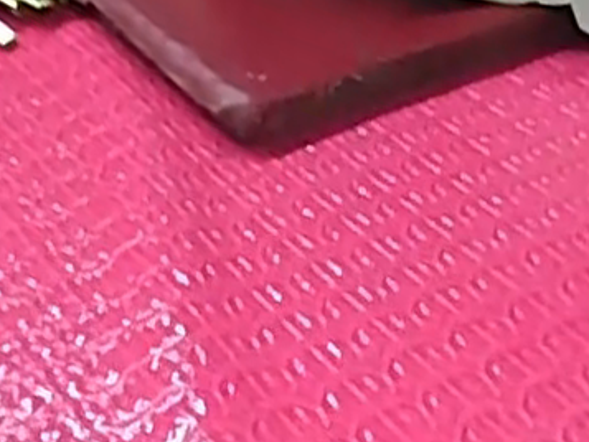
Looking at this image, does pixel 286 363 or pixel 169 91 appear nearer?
pixel 286 363

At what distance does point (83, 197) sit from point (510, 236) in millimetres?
156

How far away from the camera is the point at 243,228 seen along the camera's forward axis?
17.21 inches

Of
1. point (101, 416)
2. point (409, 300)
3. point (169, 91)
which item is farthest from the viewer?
point (169, 91)

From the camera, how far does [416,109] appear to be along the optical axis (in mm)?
514

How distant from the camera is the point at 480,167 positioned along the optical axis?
0.487 meters

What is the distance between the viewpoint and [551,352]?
401 mm

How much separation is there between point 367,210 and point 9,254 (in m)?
0.133

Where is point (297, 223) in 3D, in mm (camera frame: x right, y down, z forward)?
(1, 1, 443)

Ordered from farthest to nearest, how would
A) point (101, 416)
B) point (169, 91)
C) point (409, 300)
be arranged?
1. point (169, 91)
2. point (409, 300)
3. point (101, 416)

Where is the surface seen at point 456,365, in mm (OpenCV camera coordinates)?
(51, 46, 390)

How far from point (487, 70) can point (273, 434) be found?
0.257 metres

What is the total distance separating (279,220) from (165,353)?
0.288ft

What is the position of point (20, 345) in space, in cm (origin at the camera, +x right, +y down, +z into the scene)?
(-8.5, 3.9, 37.4)

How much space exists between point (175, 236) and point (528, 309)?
122 mm

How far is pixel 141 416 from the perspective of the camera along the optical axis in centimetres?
35.4

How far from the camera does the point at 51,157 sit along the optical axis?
457 millimetres

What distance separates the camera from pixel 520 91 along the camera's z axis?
538 mm

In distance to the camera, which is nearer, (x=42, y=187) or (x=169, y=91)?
(x=42, y=187)

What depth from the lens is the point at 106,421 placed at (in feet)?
1.159

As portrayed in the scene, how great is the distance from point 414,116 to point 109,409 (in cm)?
20.9

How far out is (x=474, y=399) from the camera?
0.378m
